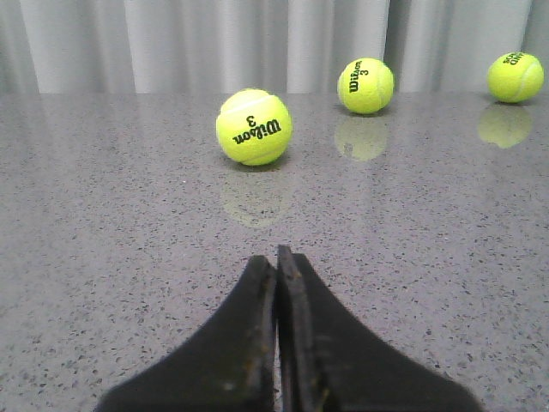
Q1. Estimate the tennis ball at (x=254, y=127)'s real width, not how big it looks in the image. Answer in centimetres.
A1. Best guess: 6.6 cm.

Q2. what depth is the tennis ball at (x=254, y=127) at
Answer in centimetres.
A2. Looks like 35.1 cm.

